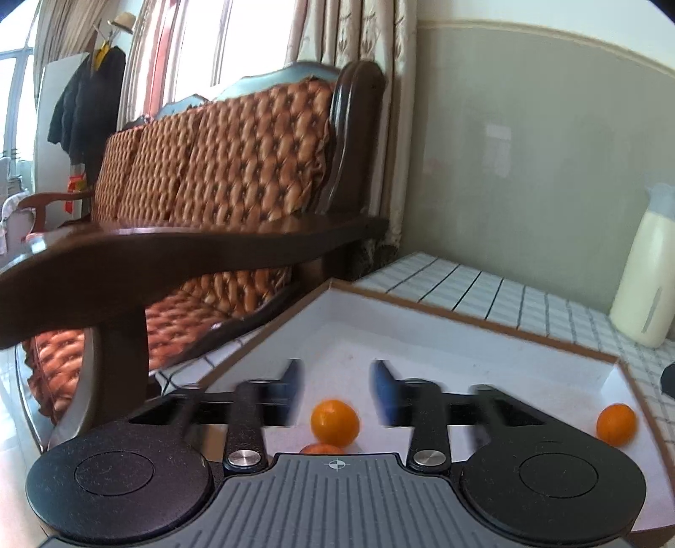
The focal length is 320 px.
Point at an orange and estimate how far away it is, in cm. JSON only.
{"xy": [334, 423], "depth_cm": 16.4}
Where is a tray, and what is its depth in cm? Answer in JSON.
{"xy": [464, 333], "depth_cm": 28.7}
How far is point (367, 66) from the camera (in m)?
0.511
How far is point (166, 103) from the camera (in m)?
1.338
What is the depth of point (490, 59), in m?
0.475
